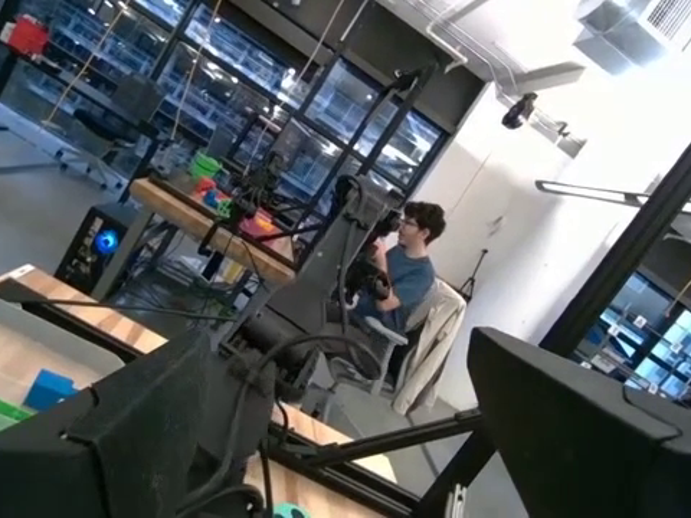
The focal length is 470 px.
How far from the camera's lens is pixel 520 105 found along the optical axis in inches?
168.13

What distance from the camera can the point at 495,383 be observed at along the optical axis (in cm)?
9.6

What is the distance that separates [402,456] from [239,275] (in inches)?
63.29

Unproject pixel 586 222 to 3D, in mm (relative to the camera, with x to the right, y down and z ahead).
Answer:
(2057, -315, 4178)

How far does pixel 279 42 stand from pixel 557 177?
2770 mm

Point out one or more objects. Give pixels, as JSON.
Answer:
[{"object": "seated person", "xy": [396, 282]}]

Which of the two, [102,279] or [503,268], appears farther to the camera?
[503,268]

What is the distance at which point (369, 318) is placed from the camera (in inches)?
97.40

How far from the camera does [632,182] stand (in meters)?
3.724

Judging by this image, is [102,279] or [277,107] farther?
[277,107]

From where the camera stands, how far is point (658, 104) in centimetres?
347.5

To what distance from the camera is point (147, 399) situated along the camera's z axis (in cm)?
6.7

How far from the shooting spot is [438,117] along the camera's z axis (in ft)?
15.133

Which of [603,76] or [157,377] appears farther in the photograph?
[603,76]

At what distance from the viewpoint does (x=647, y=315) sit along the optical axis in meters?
4.711

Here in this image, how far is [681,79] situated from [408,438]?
3073 millimetres

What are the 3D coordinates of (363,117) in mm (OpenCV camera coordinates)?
(154, -1303, 4327)

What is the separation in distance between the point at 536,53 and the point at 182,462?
4.456m
